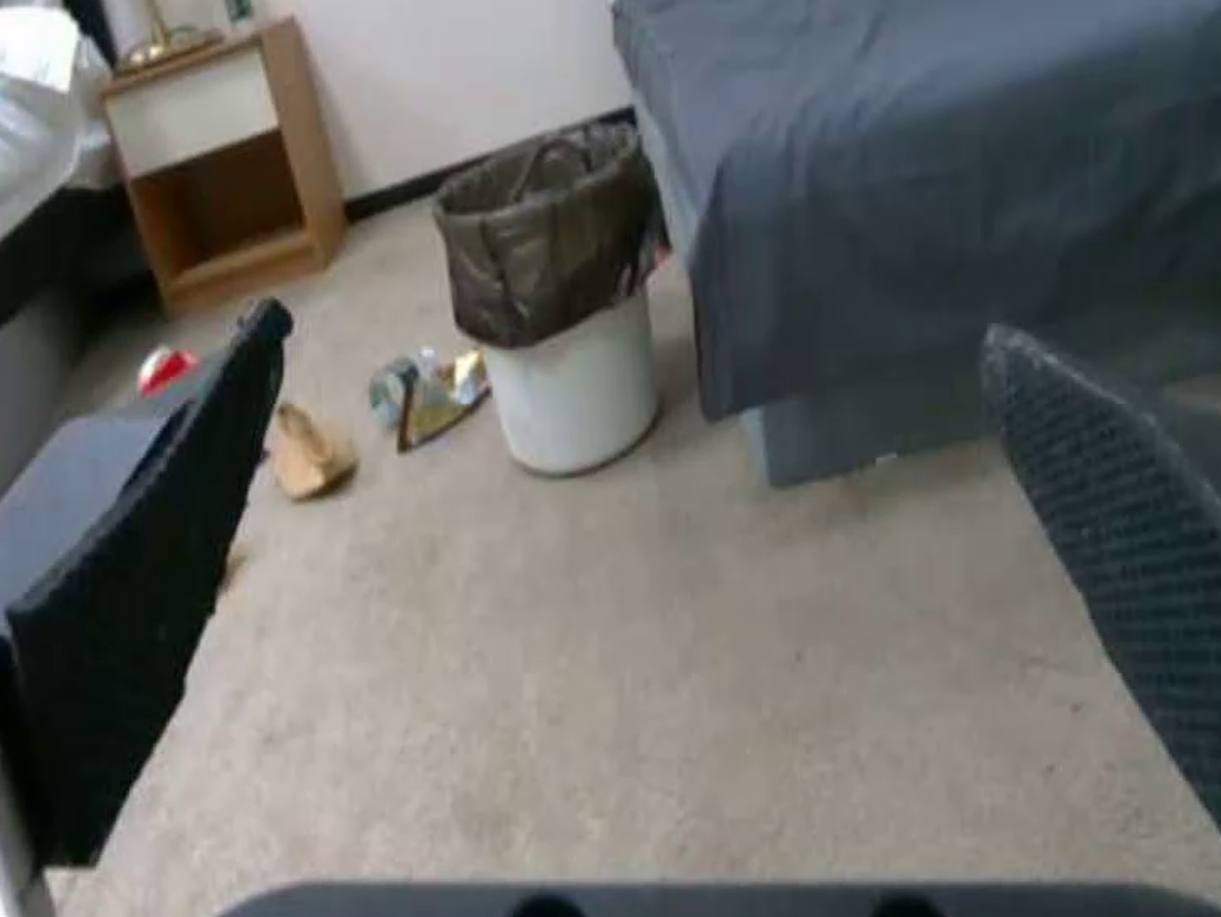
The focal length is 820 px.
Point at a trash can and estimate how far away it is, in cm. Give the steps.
Location: (554, 222)
Endpoints: (460, 325), (645, 288)
Size in pixels = √((645 − 460)² + (325 − 288)²) = 189 px
Actual size ≈ 21.5 cm
Depth = focal length × actual size / size in pixels = 820 × 21.5 / 189 = 93.3 cm
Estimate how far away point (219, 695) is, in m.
0.838
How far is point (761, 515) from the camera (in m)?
0.829
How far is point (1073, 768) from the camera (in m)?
0.529
